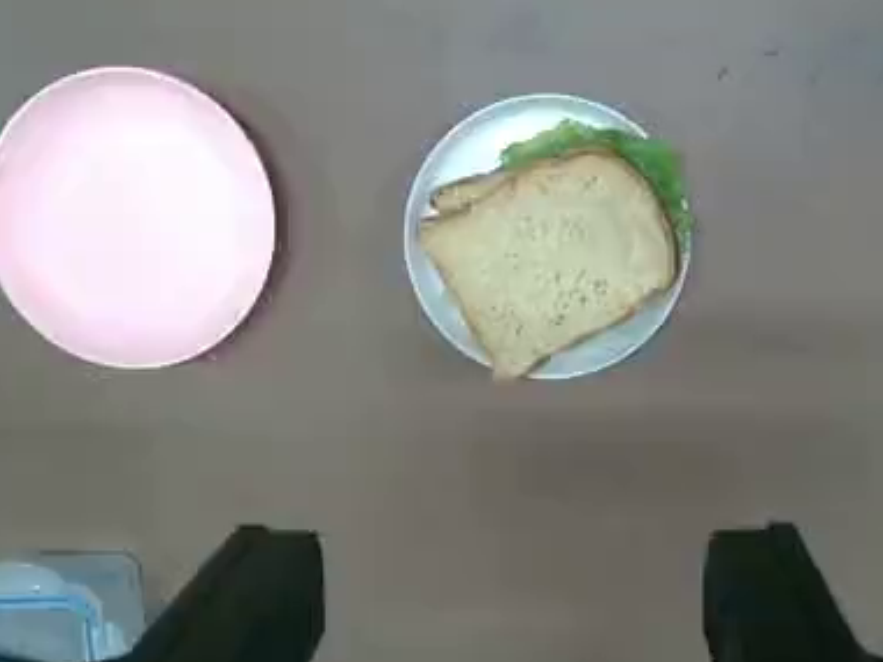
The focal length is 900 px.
hey, quick one: which side does the green lettuce need to scoot toward to be centred horizontally in the picture?
Left.
Compared with 6.9 cm, is the top bread slice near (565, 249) wider? Write 1 for yes and 0 for no.
1
camera frame: the location of the green lettuce near (658, 163) relative to the top bread slice near (565, 249), as left/right, up/down, forward/back distances? [centimetres]
Right 5.8 cm, up 5.4 cm, forward 2.9 cm.
